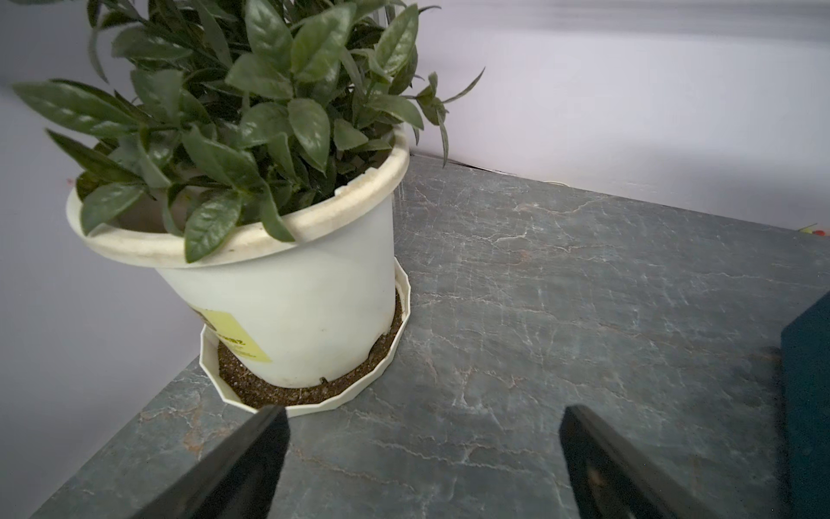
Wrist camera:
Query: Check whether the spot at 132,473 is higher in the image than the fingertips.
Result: No.
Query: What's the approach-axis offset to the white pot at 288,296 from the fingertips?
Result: 2.3 in ahead.
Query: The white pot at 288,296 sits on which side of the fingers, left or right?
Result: Left for the white pot at 288,296.
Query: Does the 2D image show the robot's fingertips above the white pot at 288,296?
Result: No.
